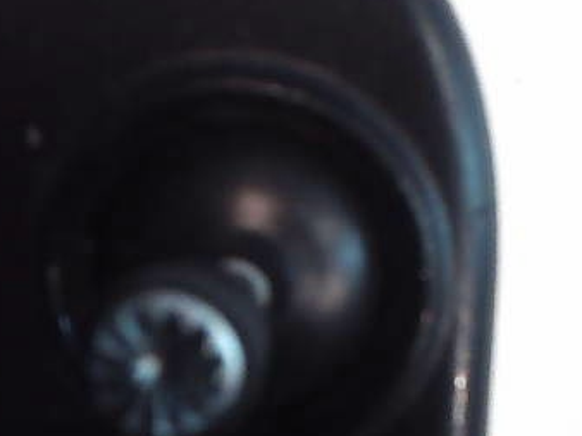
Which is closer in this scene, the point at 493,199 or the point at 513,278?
the point at 493,199

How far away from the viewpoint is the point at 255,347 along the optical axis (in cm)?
5.9

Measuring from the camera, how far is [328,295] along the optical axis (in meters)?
0.061

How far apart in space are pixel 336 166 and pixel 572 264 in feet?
0.162

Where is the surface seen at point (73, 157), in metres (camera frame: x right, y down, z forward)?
(-0.017, -0.004, 0.063)

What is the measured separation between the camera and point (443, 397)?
61 mm

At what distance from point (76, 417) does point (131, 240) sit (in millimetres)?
15

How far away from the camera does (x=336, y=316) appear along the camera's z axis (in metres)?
0.061

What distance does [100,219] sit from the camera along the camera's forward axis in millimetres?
64

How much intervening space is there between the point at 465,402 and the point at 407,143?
21mm

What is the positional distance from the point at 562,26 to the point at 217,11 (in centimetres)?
4.8

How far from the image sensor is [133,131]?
62mm

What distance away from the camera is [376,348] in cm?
6.1

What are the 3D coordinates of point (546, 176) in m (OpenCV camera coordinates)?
(0.031, -0.005, 0.095)

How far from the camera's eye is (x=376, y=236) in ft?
0.200

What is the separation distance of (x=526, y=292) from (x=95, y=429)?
5.8 cm

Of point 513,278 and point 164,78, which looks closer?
point 164,78

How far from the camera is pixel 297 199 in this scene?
0.061 metres

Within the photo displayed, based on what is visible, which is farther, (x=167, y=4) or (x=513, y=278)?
(x=513, y=278)

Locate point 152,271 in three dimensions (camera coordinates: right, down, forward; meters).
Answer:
(-0.010, 0.004, 0.060)
